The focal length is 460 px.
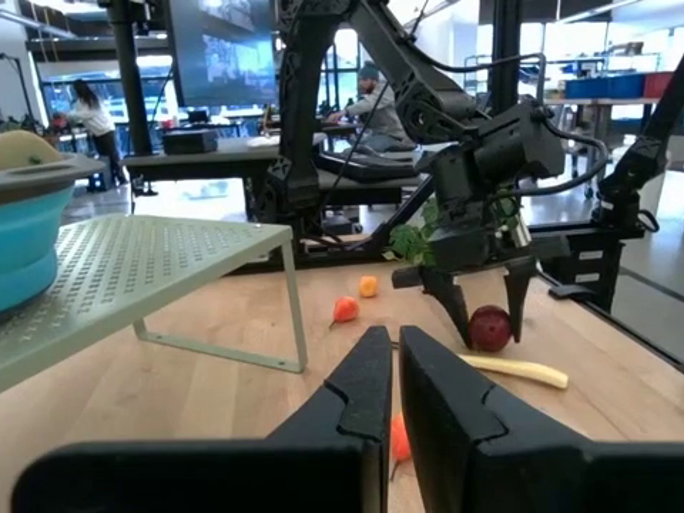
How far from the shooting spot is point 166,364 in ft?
1.625

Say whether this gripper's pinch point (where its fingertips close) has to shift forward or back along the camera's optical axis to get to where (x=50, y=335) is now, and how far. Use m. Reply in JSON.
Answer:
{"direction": "forward", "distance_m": 0.123}

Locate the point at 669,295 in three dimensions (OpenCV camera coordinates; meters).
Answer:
(1.750, 0.210, 2.421)

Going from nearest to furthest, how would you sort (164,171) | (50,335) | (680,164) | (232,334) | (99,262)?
(50,335)
(99,262)
(232,334)
(164,171)
(680,164)

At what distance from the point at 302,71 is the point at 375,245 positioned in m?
0.291

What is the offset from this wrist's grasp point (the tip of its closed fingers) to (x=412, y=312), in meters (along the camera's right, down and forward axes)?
(0.078, 0.051, 0.473)

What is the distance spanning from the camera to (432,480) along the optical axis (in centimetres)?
7.8

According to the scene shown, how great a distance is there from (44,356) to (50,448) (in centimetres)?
21.1

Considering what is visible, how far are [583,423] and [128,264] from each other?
0.378 m

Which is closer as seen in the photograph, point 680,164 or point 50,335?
point 50,335

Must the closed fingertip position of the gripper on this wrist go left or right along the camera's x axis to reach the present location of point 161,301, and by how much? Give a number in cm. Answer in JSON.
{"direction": "left", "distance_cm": 12.4}

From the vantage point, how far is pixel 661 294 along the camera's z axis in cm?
244.7

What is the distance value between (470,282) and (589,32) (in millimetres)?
5115

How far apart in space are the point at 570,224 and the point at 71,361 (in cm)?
82.5

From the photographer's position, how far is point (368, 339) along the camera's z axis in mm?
96

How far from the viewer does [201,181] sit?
1245 millimetres

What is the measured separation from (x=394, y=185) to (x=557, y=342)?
2.268 ft

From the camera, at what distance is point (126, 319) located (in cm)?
26.4

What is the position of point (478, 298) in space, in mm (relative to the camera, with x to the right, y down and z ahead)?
(183, 56, 616)

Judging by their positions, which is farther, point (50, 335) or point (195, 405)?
point (195, 405)

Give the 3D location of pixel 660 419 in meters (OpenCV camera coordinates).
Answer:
(0.261, 0.134, 0.369)

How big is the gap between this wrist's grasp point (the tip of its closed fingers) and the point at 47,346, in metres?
0.194

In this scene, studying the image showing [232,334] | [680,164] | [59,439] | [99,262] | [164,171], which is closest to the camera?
[99,262]

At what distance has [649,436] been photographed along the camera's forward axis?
1.151 ft

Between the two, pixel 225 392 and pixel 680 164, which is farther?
pixel 680 164

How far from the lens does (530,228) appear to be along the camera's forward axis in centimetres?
83.0

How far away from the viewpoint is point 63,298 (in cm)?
28.0
